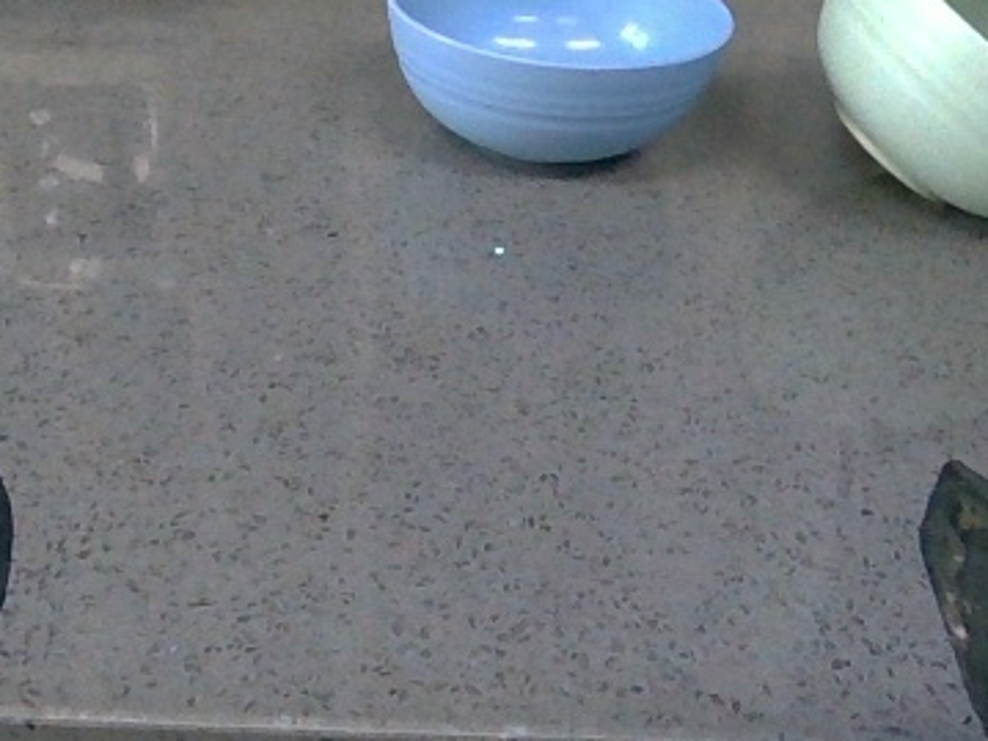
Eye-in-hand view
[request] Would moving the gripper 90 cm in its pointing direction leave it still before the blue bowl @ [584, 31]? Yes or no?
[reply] no
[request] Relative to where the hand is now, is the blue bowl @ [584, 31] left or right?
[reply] right
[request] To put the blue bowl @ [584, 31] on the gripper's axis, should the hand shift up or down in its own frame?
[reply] down
